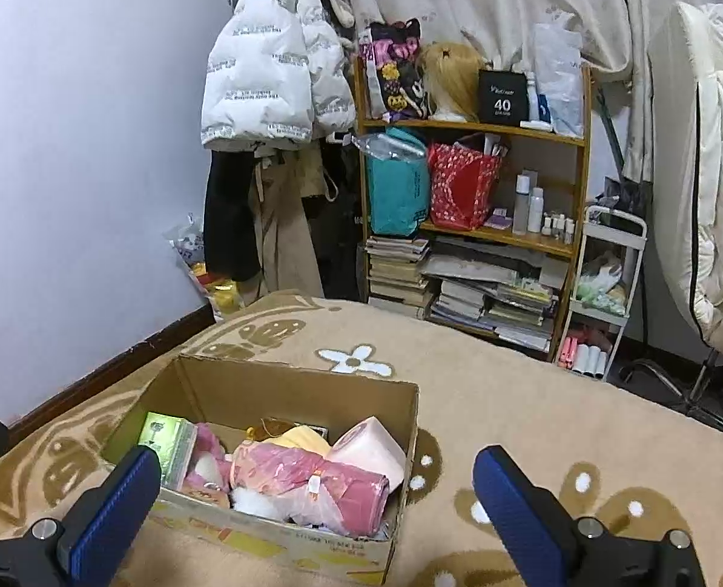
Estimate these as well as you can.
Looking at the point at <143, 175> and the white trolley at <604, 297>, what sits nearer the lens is the white trolley at <604, 297>.
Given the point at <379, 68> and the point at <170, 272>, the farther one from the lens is the point at <170, 272>.
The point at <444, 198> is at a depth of 42.9 inches.
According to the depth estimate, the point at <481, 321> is 47.0 inches from the camera.
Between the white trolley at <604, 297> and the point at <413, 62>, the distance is 34.9 inches.
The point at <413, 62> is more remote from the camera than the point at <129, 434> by 28.5 inches.
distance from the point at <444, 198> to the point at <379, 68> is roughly 17.2 inches
